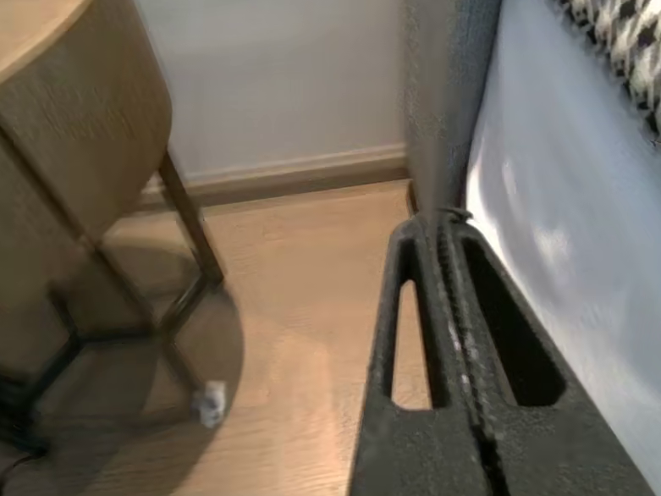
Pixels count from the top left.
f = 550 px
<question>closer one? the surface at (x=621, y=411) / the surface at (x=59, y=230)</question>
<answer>Looks like the surface at (x=621, y=411).</answer>
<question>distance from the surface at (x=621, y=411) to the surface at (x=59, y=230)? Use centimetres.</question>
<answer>It's about 42.9 cm.</answer>
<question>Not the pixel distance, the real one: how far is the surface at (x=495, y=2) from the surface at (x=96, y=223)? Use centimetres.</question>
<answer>About 37.8 cm.</answer>
